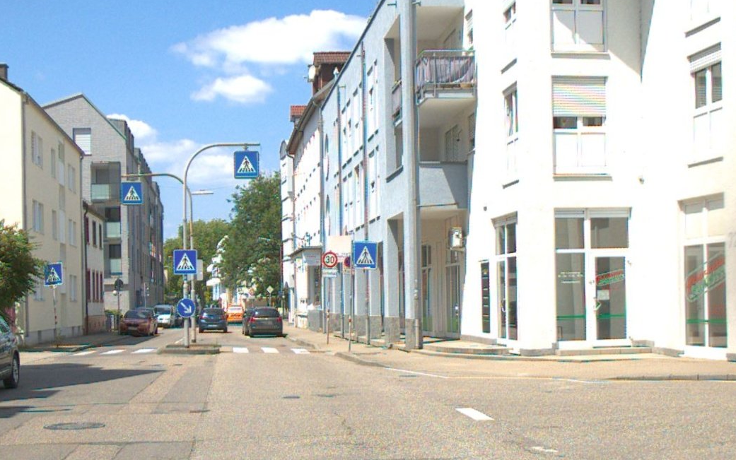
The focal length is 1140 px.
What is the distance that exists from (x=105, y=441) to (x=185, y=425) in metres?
1.71

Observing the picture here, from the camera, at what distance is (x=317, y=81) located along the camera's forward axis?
62.0 m

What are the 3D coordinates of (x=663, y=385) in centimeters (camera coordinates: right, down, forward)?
(472, 239, 1861)

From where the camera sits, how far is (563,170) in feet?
90.6

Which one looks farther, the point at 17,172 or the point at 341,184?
the point at 341,184

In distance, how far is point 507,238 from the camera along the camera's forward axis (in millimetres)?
29483

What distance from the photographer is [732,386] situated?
706 inches

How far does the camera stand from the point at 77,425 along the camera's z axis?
14.1 metres

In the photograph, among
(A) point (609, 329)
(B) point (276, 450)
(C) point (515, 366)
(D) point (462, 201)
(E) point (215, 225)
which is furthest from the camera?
(E) point (215, 225)

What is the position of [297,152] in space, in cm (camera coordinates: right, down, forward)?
(-457, -474, 7348)

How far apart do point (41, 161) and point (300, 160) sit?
24.2 metres

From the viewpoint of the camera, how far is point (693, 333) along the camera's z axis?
101ft

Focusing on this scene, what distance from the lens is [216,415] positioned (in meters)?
15.0

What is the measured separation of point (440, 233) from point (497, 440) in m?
25.4

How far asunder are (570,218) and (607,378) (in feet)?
27.4

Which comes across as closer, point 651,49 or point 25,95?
point 651,49

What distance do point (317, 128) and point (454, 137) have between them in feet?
81.6

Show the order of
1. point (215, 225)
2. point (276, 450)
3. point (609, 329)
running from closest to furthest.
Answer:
point (276, 450), point (609, 329), point (215, 225)

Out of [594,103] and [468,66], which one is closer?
[594,103]

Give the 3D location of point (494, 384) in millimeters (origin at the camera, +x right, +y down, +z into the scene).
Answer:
(2205, 2568, 20078)

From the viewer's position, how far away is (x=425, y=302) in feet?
129

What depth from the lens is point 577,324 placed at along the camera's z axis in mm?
28934

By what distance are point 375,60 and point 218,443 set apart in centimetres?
2832
